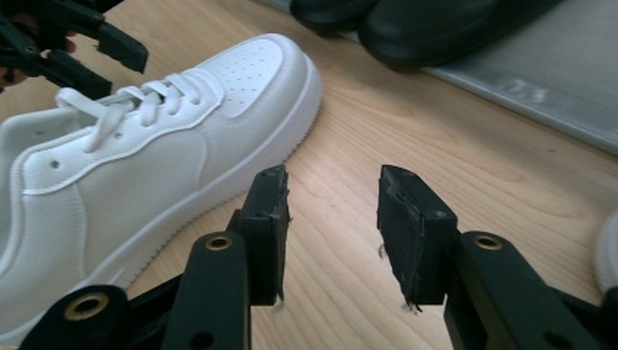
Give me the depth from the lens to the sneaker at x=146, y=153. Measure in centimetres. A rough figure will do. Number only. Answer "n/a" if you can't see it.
18
